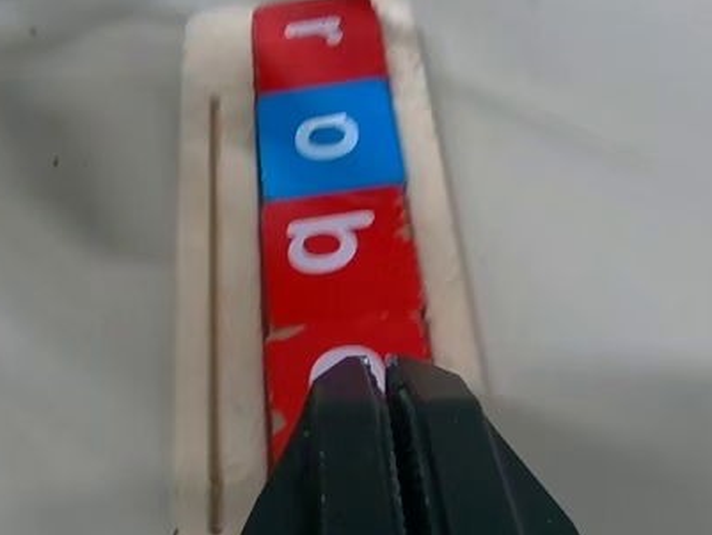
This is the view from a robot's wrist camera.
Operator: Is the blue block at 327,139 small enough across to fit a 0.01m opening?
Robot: no
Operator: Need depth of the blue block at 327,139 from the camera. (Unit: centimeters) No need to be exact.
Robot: The depth is 16cm.
